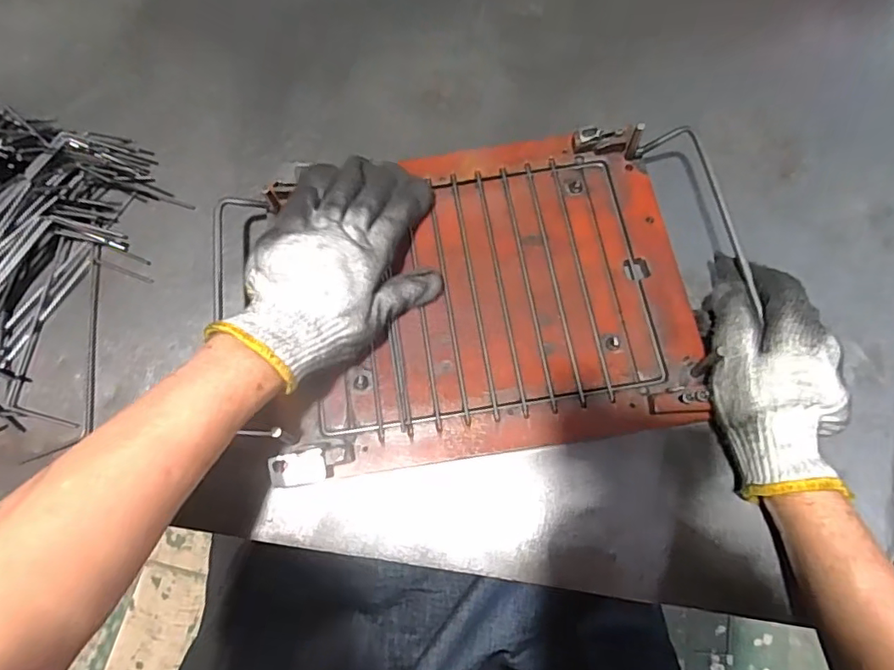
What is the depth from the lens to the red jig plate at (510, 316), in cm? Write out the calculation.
Opposite edges: (305, 414), (704, 350)
Physical size across the view ≈ 30.2 cm
Size in the image = √((704 − 305)² + (414 − 350)²) = 404 px
Focal length ≈ 550 px
Depth = focal length × physical size / size in the image = 550 × 30.2 / 404 = 41.1 cm
